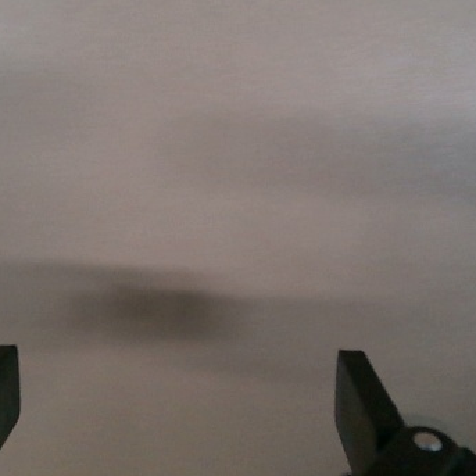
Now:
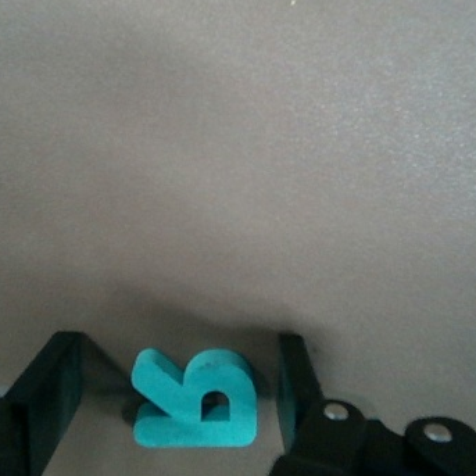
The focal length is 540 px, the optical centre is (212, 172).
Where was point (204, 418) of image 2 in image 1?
out of view
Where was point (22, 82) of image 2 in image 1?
out of view
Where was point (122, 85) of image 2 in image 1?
out of view
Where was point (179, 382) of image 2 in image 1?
out of view
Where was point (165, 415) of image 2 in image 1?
out of view
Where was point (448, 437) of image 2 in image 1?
on the gripper
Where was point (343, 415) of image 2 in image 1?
on the gripper
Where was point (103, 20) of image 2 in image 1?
out of view
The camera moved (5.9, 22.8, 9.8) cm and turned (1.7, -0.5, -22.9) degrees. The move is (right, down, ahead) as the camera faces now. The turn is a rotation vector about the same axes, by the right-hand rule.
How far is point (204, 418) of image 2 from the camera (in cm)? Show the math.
In image 1: out of view, so can't triangulate
Depth by eye ≈ 14.2 cm
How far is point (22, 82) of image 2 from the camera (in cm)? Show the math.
In image 1: out of view, so can't triangulate
Depth by eye ≈ 13.8 cm
